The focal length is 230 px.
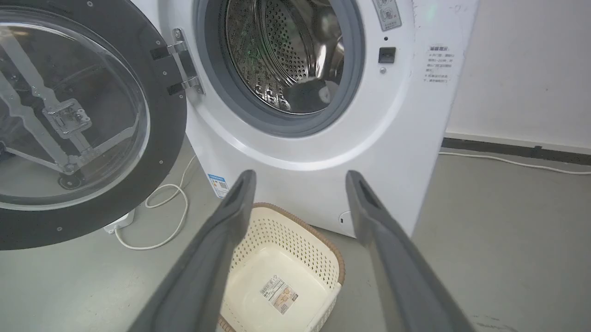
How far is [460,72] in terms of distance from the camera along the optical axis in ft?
0.927

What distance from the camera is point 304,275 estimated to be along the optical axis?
561mm

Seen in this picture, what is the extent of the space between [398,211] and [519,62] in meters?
0.631

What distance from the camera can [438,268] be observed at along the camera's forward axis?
53.6 centimetres

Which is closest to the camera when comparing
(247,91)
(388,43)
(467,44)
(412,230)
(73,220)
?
(467,44)

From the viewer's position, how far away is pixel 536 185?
0.675 meters

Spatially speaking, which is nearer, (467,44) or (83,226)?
(467,44)

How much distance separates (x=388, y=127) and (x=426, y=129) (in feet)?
0.186

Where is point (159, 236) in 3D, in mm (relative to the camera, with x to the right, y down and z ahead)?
(-437, 238, 733)

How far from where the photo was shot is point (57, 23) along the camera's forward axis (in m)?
0.311

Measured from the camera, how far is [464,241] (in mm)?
579

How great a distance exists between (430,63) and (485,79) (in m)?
0.615

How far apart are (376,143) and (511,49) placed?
0.626 m

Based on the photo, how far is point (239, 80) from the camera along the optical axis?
1.800 feet

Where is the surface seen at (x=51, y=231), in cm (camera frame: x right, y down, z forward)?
(-42.0, 11.8, 37.1)

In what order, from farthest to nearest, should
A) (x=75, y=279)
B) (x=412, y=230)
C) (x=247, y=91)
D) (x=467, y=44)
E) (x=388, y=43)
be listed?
1. (x=75, y=279)
2. (x=247, y=91)
3. (x=412, y=230)
4. (x=388, y=43)
5. (x=467, y=44)

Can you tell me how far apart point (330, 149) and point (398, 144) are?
0.445 feet

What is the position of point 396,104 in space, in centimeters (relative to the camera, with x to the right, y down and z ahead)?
(16.1, -9.4, 35.2)

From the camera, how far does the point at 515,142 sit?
75.4cm

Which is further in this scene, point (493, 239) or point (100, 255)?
point (100, 255)

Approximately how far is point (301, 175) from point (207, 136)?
0.278 metres

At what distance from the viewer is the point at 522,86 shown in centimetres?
66.5

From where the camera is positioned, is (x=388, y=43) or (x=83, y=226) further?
(x=83, y=226)
